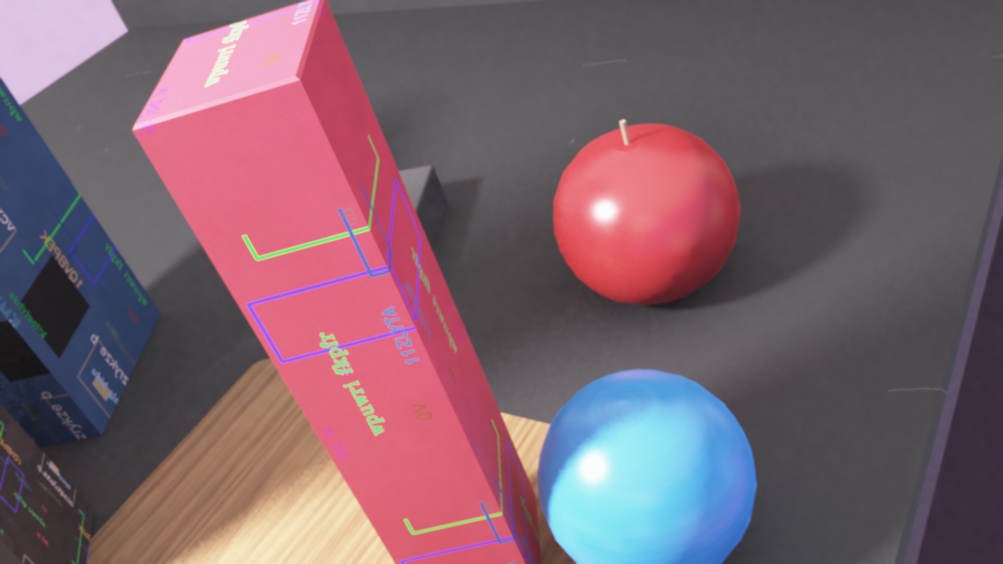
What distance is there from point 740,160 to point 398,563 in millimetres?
280

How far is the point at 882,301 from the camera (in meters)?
0.369

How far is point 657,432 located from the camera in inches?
10.40

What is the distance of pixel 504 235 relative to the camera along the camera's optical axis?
48.1 cm

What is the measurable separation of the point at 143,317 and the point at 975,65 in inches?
17.76

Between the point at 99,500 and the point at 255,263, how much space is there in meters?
0.250

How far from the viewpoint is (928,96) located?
467 mm

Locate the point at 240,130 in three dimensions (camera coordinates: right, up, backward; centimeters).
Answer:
(-5.5, 3.2, -19.7)

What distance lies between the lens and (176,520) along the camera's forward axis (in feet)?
1.269

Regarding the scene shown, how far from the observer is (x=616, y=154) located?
0.373 meters

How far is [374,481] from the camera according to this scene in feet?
0.869

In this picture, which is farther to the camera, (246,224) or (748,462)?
(748,462)

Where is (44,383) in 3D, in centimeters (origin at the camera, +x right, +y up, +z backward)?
(-20.8, -4.6, -42.7)

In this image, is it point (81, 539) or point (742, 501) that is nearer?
point (742, 501)

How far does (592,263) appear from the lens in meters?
0.376

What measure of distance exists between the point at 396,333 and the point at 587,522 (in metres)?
0.082

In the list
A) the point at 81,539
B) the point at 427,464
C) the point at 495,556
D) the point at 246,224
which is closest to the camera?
the point at 246,224

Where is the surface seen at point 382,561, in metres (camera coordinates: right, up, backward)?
(-0.043, -0.101, -0.339)

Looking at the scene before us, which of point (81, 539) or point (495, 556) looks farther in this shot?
point (81, 539)

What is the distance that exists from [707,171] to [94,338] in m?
0.302

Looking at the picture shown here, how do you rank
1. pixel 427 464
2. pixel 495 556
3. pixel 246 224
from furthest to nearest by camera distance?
pixel 495 556
pixel 427 464
pixel 246 224

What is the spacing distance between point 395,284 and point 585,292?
0.213 meters

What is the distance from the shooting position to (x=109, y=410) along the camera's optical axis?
45.7cm
